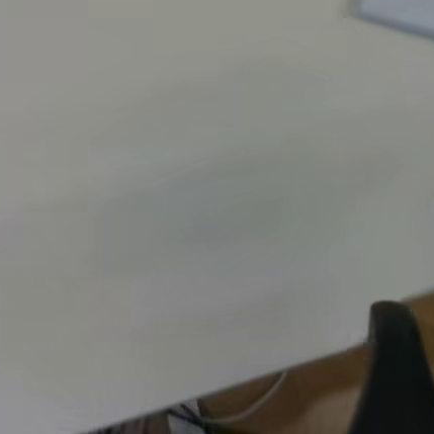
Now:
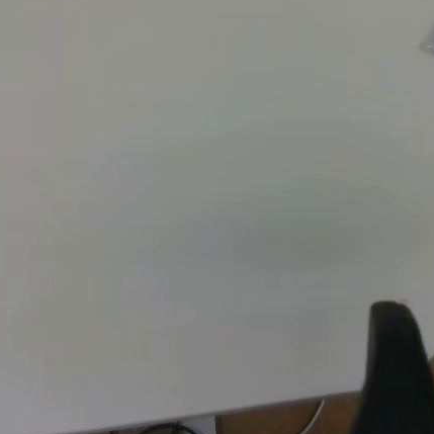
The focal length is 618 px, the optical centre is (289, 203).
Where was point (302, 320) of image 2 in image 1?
[267, 300]
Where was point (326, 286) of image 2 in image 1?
[284, 264]
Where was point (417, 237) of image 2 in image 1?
[362, 203]
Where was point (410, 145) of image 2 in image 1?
[343, 113]
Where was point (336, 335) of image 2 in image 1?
[300, 309]
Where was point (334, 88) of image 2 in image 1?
[261, 66]
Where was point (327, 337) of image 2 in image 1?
[292, 312]
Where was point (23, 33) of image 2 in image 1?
out of view
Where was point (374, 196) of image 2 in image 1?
[317, 169]
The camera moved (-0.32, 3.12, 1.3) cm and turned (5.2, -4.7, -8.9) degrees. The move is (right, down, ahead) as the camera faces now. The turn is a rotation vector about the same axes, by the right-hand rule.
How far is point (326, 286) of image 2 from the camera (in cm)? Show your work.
In image 1: (284, 264)
Lens distortion: small
Without the rotation = (284, 264) rotated by (-5.2, 4.7, 8.9) degrees = (321, 324)
Parallax in y = 324 - 286 = 38 px
Pixels from centre = 324 - 203 = 121 px
Depth = (focal length * move down - pixels from centre * move ahead) / parallax = (618 * 3.12 - 121 * 1.3) / 38 = (1928.16 - 157.3) / 38 = 1770.86 / 38 = 46.6 cm
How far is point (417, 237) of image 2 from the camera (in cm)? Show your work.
In image 1: (362, 203)
Lens distortion: small
Without the rotation = (362, 203) rotated by (-5.2, 4.7, 8.9) degrees = (409, 275)
Parallax in y = 275 - 237 = 38 px
Pixels from centre = 275 - 203 = 72 px
Depth = (focal length * move down - pixels from centre * move ahead) / parallax = (618 * 3.12 - 72 * 1.3) / 38 = (1928.16 - 93.6) / 38 = 1834.56 / 38 = 48.3 cm
